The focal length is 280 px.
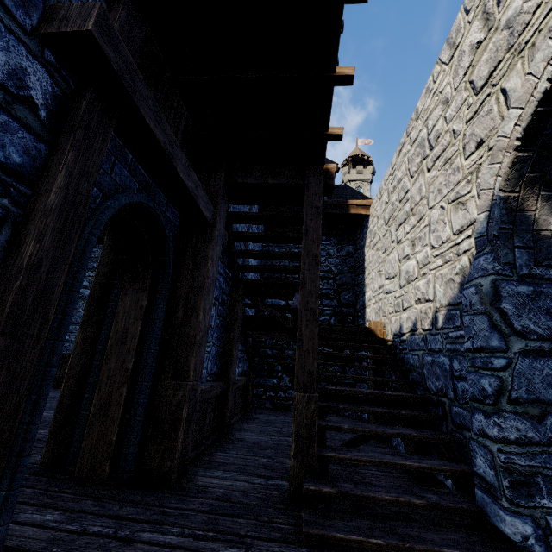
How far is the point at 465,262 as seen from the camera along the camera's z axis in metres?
3.23

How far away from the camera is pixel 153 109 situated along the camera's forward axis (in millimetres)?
2193

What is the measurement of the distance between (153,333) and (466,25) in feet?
17.7

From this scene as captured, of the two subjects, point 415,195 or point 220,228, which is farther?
point 415,195

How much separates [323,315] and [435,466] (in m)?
6.32

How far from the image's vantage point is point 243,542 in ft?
6.82

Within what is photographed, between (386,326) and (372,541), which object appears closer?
(372,541)

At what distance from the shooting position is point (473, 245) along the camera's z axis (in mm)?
3080

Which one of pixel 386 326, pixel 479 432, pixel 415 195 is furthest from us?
pixel 386 326

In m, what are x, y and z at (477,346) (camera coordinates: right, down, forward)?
(1.84, 0.64, 2.53)

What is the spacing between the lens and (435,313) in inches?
152

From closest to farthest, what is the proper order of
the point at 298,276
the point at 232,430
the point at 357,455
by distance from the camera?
1. the point at 357,455
2. the point at 232,430
3. the point at 298,276

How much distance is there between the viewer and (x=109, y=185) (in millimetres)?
2408

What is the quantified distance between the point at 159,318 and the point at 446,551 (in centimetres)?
327

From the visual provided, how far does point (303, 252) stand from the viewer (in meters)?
3.54

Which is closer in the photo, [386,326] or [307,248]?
[307,248]

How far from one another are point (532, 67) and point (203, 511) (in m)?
4.70

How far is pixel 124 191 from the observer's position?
2578 millimetres

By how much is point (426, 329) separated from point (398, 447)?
2.49 meters

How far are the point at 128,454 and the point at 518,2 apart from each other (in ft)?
19.0

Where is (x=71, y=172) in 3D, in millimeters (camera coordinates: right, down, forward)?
(-1254, -631, 1689)

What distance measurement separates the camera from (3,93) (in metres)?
1.42

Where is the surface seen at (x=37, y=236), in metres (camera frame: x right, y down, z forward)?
(-1.30, -0.21, 1.51)
